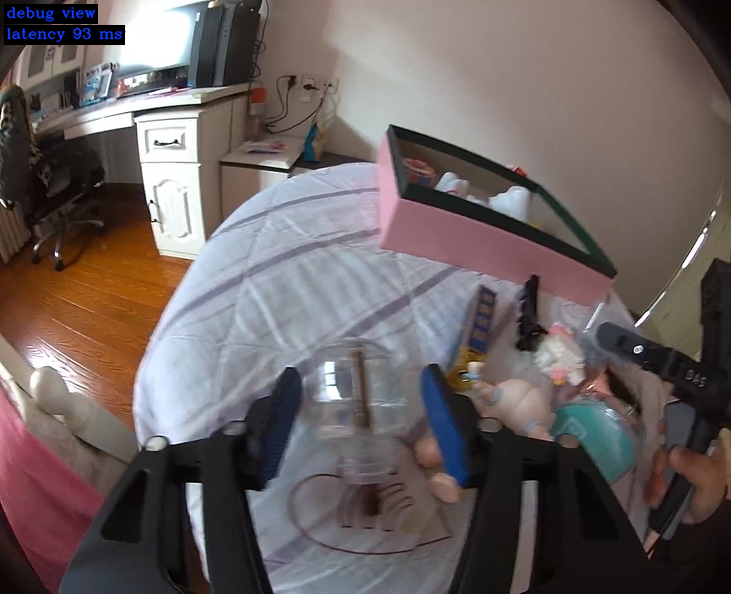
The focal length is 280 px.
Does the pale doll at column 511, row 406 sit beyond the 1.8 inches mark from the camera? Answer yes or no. yes
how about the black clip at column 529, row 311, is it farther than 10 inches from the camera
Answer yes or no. no
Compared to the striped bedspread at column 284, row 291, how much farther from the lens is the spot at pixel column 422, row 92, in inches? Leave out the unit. 33.9
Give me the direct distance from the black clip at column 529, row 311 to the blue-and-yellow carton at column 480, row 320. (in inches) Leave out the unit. 2.6
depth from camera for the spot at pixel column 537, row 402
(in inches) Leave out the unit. 4.3
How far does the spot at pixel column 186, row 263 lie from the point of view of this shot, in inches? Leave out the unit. 42.9
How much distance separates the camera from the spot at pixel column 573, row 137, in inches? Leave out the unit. 40.6
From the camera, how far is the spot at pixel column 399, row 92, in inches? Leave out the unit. 40.6
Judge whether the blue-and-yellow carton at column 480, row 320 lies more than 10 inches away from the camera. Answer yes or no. no
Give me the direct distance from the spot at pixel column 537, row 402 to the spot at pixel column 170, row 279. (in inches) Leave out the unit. 50.1
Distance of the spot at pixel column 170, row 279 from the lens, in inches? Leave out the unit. 39.7
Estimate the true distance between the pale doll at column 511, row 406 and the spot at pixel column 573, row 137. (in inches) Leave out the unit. 69.0
